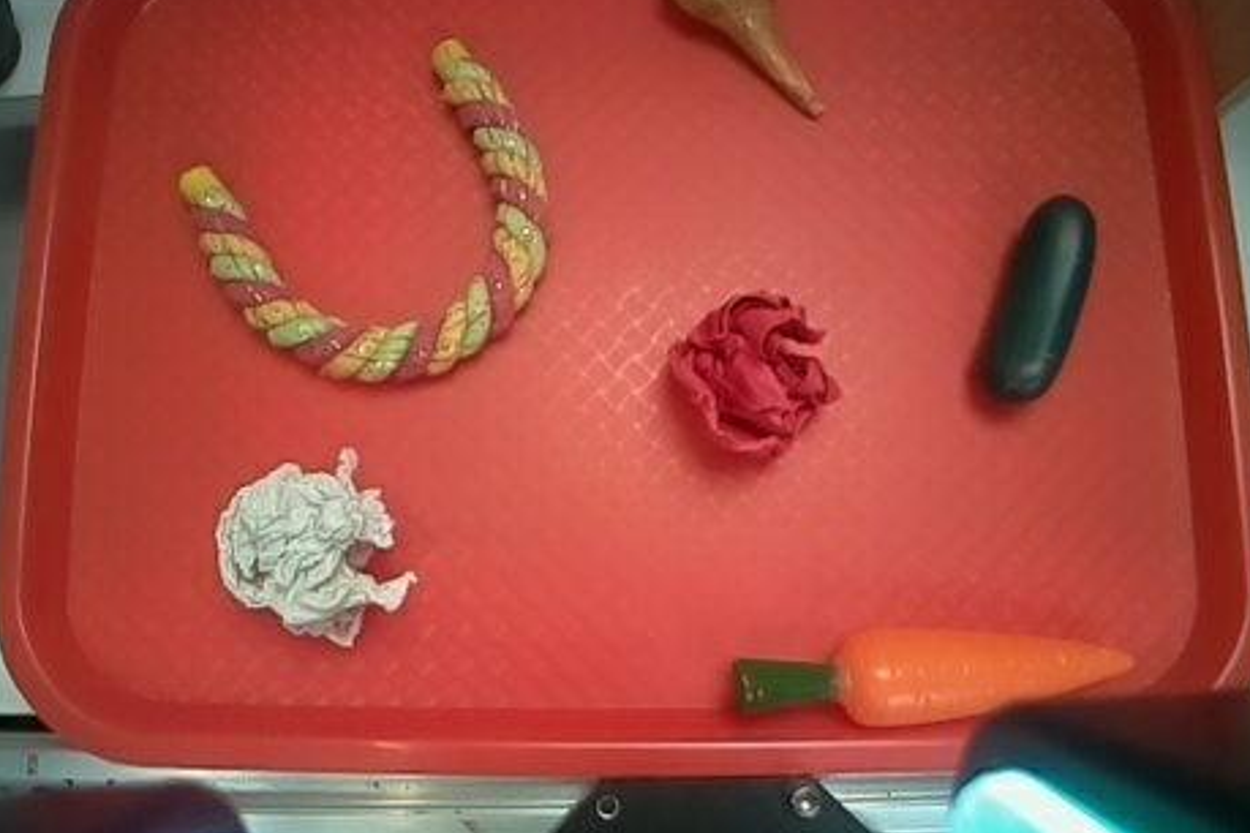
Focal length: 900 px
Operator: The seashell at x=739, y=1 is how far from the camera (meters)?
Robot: 0.297
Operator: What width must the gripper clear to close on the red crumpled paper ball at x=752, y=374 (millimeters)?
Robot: 42
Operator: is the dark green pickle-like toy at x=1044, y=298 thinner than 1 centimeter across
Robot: no
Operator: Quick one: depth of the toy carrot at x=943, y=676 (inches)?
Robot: 10.4
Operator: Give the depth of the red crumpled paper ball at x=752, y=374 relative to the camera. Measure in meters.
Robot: 0.257
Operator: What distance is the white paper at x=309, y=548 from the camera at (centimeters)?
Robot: 24.8
